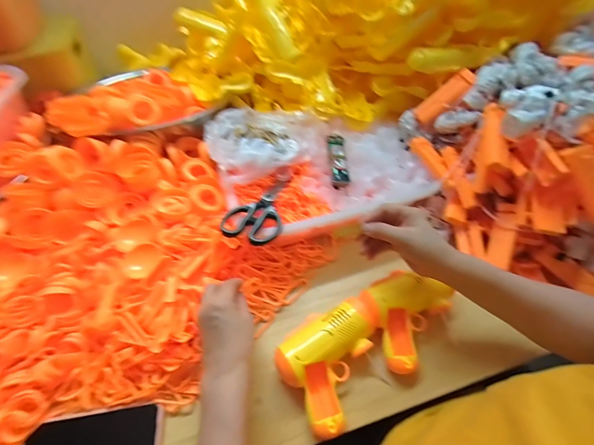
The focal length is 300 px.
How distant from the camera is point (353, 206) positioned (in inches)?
20.10

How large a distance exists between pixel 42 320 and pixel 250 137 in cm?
42.6

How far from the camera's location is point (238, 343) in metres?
0.34

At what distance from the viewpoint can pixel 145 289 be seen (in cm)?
41.4

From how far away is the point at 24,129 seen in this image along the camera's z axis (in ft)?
1.89

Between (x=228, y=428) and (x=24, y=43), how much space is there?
0.86 m

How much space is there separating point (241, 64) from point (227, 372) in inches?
25.59

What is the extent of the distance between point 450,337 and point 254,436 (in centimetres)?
29.7

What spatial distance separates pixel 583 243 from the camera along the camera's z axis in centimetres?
46.2

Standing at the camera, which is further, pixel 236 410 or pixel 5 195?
pixel 5 195

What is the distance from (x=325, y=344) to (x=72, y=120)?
0.57 metres

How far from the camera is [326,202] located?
51.8cm

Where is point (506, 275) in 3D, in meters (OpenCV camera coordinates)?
(0.256, 0.065, 0.367)

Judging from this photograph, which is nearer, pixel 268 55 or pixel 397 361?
pixel 397 361

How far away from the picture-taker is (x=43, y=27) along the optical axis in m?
0.67

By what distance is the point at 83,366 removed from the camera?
1.301 ft

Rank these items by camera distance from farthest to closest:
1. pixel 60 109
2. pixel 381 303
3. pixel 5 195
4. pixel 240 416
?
pixel 60 109, pixel 5 195, pixel 381 303, pixel 240 416

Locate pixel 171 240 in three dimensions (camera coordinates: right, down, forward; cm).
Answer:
(-18.9, 2.8, 45.3)

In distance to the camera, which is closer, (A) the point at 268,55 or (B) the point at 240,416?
(B) the point at 240,416

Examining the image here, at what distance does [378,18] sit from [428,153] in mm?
258

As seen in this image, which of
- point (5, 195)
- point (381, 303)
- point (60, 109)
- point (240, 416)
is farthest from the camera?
point (60, 109)

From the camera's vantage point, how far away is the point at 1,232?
45.6 cm

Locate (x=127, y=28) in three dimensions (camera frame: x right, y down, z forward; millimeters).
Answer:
(-728, -835, 1296)
